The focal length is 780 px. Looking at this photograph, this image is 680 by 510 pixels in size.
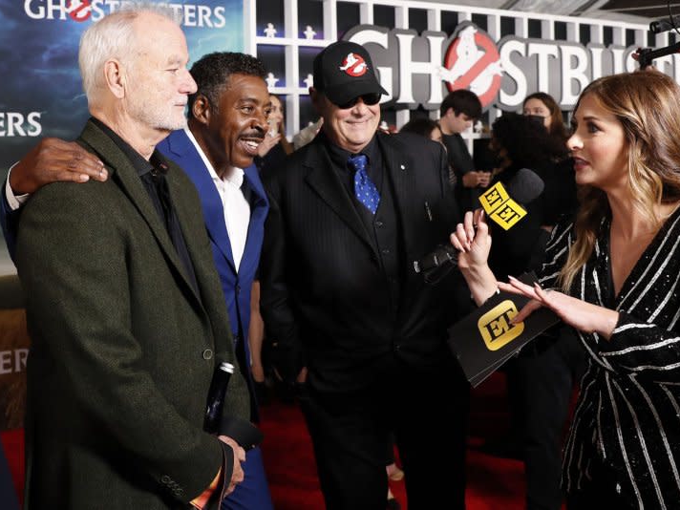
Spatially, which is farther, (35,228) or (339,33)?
(339,33)

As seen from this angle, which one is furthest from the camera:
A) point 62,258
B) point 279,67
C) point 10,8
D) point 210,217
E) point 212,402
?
point 279,67

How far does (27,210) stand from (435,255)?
38.1 inches

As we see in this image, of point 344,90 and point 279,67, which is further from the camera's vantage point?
point 279,67

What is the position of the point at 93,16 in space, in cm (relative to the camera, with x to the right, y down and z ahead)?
(-145, -140, 462)

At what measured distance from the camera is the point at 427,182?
246 cm

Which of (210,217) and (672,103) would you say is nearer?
(672,103)

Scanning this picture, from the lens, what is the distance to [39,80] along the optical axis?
4513mm

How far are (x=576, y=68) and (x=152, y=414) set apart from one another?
6.62 m

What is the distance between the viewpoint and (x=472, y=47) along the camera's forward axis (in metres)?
6.63

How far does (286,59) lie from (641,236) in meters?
4.56

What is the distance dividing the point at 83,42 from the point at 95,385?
2.46 ft

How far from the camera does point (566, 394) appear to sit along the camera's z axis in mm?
3050

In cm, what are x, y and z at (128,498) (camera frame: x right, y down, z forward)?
(-42, 48, 154)

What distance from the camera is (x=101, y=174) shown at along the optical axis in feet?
5.01

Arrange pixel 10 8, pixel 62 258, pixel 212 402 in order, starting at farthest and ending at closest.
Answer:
pixel 10 8 → pixel 212 402 → pixel 62 258

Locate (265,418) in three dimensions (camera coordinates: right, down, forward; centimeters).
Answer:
(-46, 101, 486)

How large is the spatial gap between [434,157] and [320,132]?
14.9 inches

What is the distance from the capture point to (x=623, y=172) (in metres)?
1.80

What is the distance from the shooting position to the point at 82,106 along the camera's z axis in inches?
182

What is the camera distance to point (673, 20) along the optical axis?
9.71 feet

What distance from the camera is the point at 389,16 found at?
21.5 ft

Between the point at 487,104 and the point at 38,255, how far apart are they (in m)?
5.73
